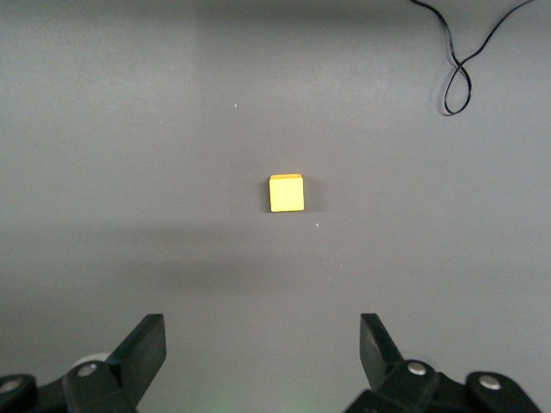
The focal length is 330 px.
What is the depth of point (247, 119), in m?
0.525
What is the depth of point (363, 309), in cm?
59.9
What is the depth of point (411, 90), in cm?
51.5
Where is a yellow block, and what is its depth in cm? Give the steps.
Position in the image: (286, 187)
Edge pixels: (286, 175), (286, 211)
Size in pixels = 211 - 175 = 36 px
Physical size ≈ 5.5 cm
Depth = focal length · physical size / size in pixels = 330 · 5.5 / 36 = 50.4 cm
